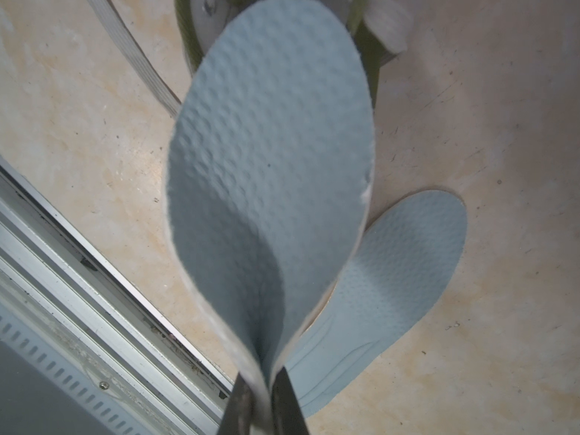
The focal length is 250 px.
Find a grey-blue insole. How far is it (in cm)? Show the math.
Location: (395, 279)
Endpoints: (309, 415), (447, 193)
Size in pixels = √((447 - 309)² + (415 - 193)²) = 261 px
Physical size ≈ 23.2 cm
Distance from the camera = focal length · physical size / size in pixels = 250 · 23.2 / 261 = 22.2 cm
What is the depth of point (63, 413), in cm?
28.8
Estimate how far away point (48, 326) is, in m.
0.25
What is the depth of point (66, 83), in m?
0.19
